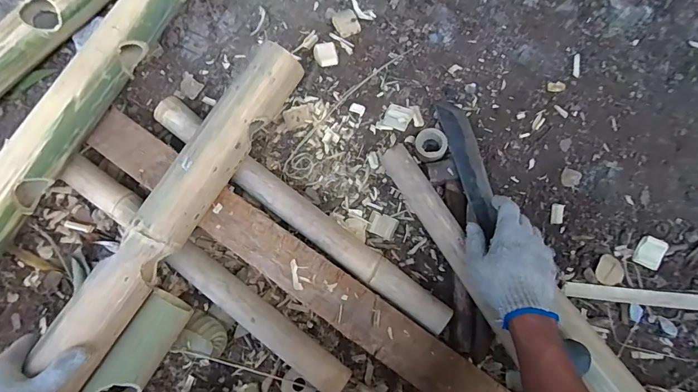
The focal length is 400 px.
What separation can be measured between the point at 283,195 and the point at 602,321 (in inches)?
19.41

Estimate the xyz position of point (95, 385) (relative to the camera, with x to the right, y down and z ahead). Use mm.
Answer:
(-322, 240, 512)

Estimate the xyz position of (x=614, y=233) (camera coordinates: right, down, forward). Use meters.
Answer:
(0.399, 0.056, 0.605)

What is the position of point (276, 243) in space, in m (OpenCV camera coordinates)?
(-0.102, 0.066, 0.565)

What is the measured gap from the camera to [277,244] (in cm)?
56.4

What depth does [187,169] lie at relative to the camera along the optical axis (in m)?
0.514

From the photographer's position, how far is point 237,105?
53.1cm

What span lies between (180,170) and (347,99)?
283mm

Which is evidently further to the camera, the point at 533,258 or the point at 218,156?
the point at 218,156

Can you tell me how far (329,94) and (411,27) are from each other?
0.178 m

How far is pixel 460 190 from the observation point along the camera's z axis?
1.922ft

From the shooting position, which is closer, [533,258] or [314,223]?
[533,258]

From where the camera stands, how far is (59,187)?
63.6 cm

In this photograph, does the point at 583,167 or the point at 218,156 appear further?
the point at 583,167

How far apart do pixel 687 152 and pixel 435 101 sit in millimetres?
382

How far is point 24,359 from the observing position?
18.39 inches

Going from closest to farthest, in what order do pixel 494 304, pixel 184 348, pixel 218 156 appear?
pixel 494 304, pixel 218 156, pixel 184 348

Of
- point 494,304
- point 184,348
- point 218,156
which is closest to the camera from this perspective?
point 494,304

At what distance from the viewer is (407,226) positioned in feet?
2.020

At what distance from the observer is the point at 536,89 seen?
641 millimetres

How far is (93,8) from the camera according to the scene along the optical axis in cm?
64.2

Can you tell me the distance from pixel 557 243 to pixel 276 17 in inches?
22.61

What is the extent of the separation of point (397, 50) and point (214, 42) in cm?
30.9
